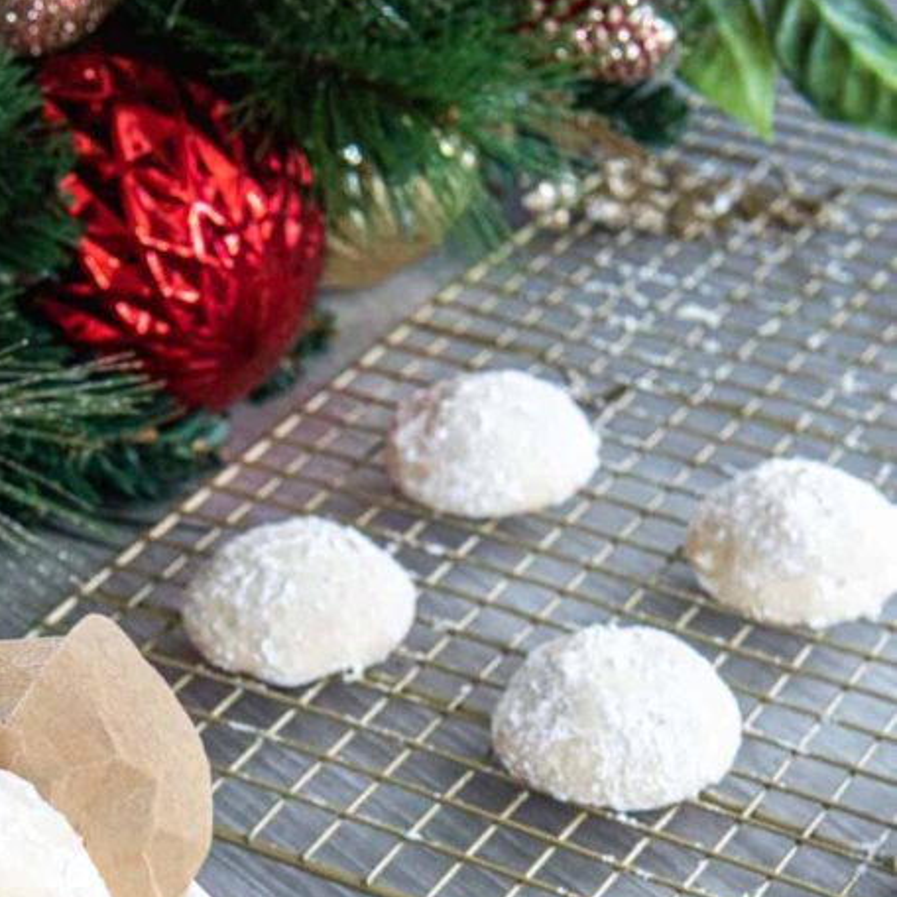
The distance between the lens and the green leaf at x=732, y=61 is seventy-six centimetres.
The estimated width of the red glass ornament at x=179, y=229 is six centimetres.
